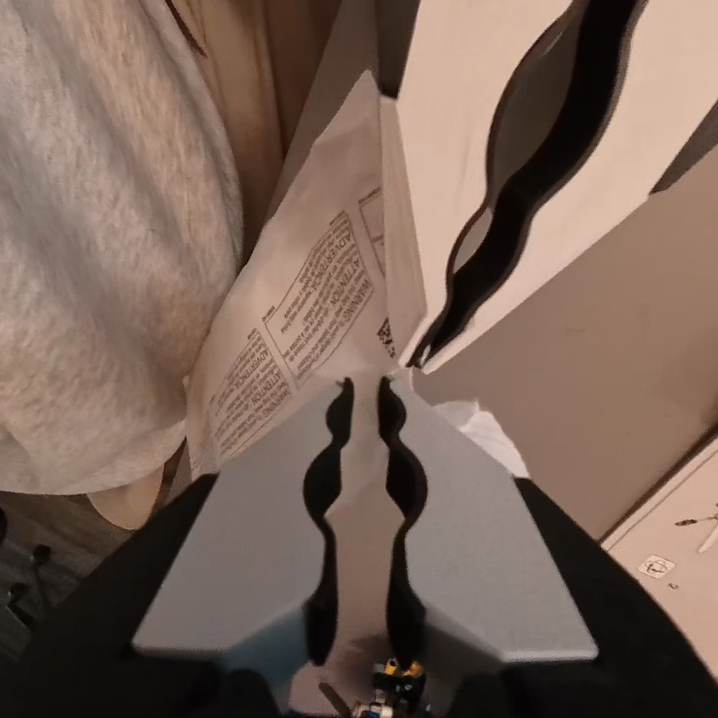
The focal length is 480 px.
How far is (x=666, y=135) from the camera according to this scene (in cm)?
9.8

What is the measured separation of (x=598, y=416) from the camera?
0.785 ft

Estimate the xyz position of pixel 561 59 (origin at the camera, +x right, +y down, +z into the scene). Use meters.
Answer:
(0.074, -0.104, 0.189)

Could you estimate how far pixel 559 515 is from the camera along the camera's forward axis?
8.2 centimetres

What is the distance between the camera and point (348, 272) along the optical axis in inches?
6.45

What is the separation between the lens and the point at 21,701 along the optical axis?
0.173 feet

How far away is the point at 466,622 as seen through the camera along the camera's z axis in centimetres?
6.2

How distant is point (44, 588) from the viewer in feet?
5.67

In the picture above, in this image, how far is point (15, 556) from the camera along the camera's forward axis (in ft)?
6.01

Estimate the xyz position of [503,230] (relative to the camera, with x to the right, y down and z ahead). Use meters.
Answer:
(0.034, -0.028, 0.115)

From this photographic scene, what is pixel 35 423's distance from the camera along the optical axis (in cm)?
19.9

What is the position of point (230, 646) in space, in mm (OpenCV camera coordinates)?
(-17, 39, 59)
